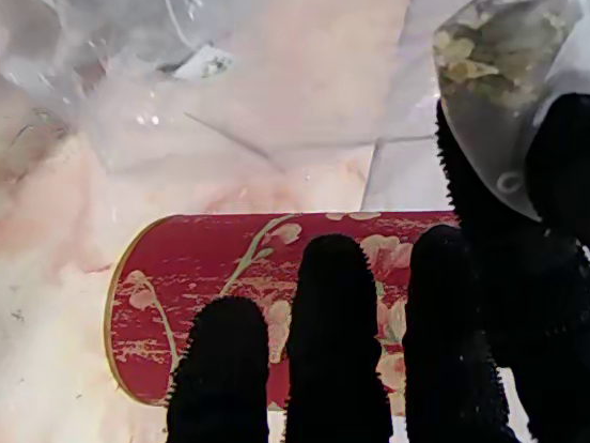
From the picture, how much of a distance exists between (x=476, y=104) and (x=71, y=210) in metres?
0.245

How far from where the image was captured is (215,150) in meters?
0.415

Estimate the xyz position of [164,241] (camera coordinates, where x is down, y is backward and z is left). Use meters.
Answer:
(0.009, -0.335, 0.064)

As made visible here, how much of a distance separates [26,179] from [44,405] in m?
0.099

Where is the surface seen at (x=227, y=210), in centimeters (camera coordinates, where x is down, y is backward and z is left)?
(-0.9, -42.8, 4.3)

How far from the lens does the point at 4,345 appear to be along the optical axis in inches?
10.98

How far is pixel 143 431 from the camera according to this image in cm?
35.5

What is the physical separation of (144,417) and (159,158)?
0.143 m

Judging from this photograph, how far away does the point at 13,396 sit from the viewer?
28.3 centimetres

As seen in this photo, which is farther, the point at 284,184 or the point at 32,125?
the point at 284,184

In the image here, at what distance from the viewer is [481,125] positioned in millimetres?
99

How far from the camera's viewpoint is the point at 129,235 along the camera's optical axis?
1.123 ft

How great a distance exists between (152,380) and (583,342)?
258 mm

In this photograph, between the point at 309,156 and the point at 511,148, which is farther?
the point at 309,156

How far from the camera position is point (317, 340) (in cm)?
14.3

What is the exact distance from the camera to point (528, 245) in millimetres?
102

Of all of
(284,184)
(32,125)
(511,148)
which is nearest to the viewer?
(511,148)

